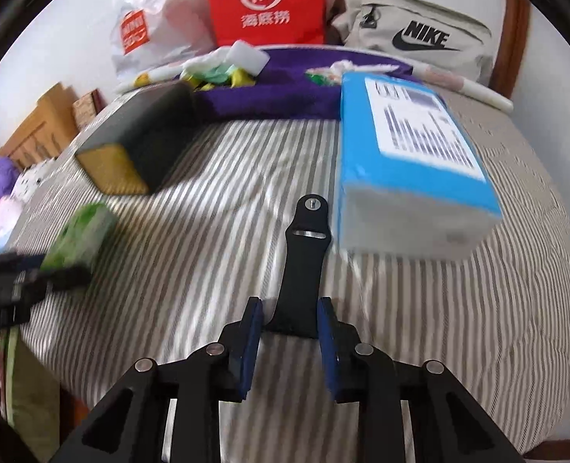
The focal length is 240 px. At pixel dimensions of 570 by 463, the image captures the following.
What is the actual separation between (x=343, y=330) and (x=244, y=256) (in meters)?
0.077

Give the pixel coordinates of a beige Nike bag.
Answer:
[419,35]

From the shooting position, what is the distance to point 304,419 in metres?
0.090

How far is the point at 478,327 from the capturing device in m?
0.102

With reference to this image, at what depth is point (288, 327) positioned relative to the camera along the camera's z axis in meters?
0.114

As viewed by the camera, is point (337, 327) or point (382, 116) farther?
point (382, 116)

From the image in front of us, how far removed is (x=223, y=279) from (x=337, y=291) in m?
0.066

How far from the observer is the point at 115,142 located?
5.24 inches

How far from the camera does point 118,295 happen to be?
0.132 meters

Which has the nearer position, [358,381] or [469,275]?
[358,381]

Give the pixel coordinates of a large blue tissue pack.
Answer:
(412,144)

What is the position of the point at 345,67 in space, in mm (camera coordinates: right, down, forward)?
(75, -209, 240)

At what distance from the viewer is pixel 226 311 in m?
0.124

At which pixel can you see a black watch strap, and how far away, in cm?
(304, 259), 13.6 cm

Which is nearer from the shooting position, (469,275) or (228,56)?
(469,275)

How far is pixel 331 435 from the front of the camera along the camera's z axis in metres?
0.083

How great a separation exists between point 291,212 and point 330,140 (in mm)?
94

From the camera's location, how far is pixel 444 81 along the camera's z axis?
29.8cm

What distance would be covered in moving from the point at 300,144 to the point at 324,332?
163mm

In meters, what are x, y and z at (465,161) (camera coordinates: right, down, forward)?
(0.097, -0.039, 0.097)
